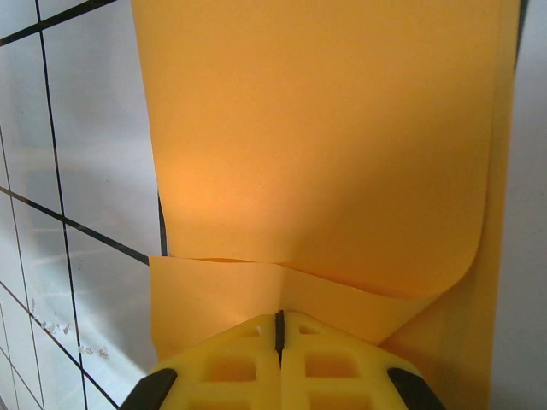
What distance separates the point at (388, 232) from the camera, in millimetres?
72 millimetres from the camera.
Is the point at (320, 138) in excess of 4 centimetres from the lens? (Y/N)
Y.
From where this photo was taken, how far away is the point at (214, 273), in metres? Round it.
It's about 0.11 metres away.
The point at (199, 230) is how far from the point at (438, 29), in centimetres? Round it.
Estimated: 8 centimetres.
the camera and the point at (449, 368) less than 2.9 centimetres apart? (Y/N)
N.
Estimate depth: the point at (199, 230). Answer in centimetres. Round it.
That's 11 centimetres.
